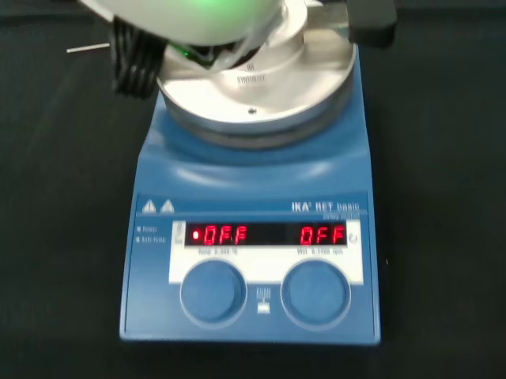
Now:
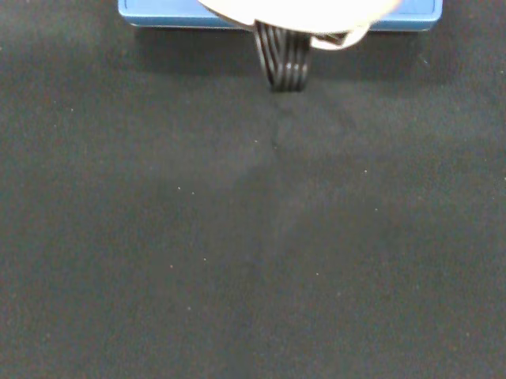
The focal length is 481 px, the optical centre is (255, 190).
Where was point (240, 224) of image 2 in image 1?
out of view
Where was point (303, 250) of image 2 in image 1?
out of view
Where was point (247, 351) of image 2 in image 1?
out of view
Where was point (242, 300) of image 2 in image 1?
out of view
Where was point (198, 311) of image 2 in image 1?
out of view
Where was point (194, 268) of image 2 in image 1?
out of view
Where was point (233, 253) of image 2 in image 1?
out of view
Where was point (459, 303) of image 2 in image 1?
out of view
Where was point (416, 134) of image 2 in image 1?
out of view
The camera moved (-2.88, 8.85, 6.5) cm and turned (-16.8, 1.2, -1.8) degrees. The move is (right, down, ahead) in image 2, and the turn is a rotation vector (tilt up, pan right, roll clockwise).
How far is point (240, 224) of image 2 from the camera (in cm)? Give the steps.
Same point in image 1: out of view, so can't triangulate
Estimated depth ≈ 23.0 cm
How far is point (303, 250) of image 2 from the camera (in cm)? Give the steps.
Same point in image 1: out of view, so can't triangulate
Estimated depth ≈ 22.5 cm
